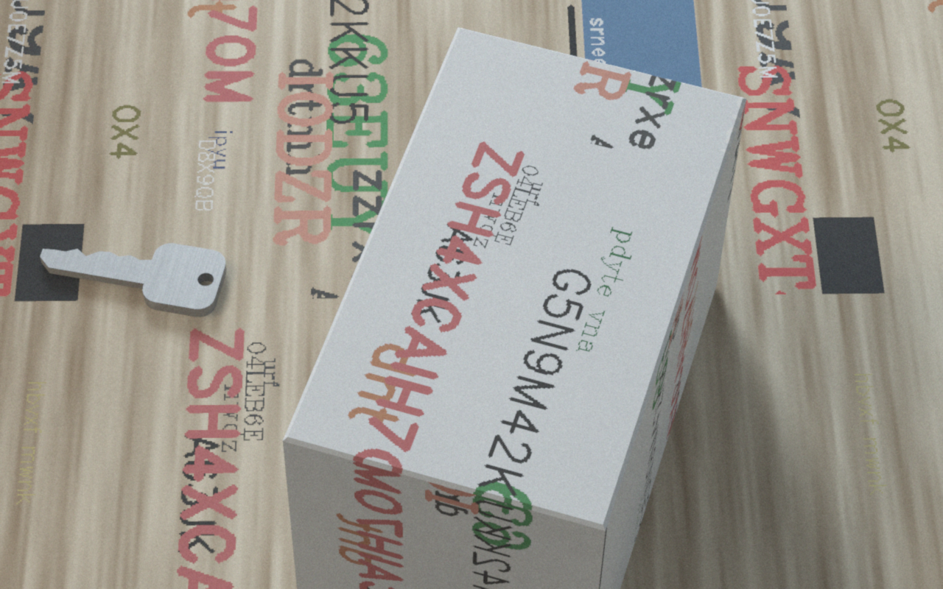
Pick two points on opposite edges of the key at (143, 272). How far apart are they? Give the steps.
Real span ~ 4.6 cm
Edge pixels: (41, 255), (221, 286)
Apparent span = sqrt((221 - 41)**2 + (286 - 255)**2) = 183 px
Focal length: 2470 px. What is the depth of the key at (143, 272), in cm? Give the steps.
Distance from the camera = focal length * real span / apparent span = 2470 * 4.6 / 183 = 62.1 cm
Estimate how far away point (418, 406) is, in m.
0.503
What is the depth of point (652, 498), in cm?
57.5
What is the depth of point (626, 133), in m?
0.544
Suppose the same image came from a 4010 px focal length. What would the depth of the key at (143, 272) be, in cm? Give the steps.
Distance from the camera = focal length * real span / apparent span = 4010 * 4.6 / 183 = 100.8 cm
